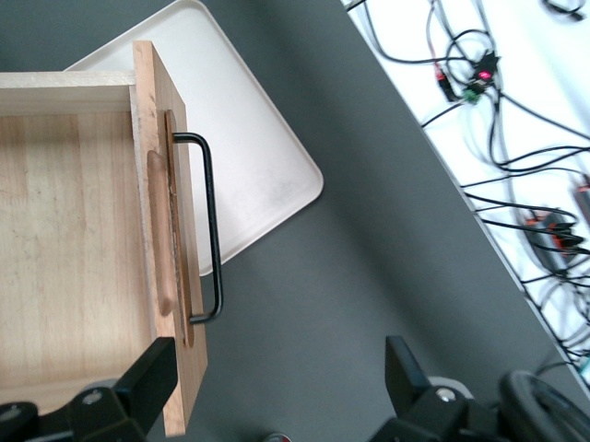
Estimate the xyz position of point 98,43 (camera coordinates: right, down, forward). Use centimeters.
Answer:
(-31.3, -27.6, 54.6)

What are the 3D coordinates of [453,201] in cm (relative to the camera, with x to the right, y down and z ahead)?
(26.1, -3.4, 60.2)

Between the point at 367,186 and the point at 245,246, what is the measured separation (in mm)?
222

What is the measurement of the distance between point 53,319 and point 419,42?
0.649m

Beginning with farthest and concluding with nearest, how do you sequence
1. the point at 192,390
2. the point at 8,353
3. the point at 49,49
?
the point at 49,49 → the point at 8,353 → the point at 192,390

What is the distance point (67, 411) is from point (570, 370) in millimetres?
789

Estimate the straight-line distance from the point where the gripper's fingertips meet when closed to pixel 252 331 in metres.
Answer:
0.440

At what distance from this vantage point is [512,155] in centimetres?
61.2

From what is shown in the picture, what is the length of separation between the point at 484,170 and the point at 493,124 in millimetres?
82

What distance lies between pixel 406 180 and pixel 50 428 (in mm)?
570

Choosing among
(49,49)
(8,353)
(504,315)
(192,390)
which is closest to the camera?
(192,390)

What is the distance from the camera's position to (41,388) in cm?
33.6

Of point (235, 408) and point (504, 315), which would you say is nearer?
point (235, 408)

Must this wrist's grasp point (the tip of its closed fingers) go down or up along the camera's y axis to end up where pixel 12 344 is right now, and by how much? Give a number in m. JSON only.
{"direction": "down", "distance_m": 0.067}

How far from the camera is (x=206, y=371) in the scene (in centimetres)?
56.5

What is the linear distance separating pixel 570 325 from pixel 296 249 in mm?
508

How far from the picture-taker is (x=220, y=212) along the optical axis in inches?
22.26

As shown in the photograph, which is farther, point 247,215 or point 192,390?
point 247,215

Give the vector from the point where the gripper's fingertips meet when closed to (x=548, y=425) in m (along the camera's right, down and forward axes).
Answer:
(0.068, -0.005, -0.072)

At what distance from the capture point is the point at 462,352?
1.988 ft

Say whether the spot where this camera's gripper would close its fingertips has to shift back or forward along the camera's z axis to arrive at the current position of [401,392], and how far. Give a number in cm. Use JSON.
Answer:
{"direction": "back", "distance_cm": 4.4}

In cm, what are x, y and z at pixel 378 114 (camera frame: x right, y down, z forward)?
(13.1, -17.7, 58.9)

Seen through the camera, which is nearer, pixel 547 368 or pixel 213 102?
pixel 213 102

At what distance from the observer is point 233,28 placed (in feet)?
1.857

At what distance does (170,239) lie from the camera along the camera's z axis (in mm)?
271

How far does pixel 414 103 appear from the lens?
0.596 meters

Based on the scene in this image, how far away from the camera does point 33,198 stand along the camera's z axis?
1.127ft
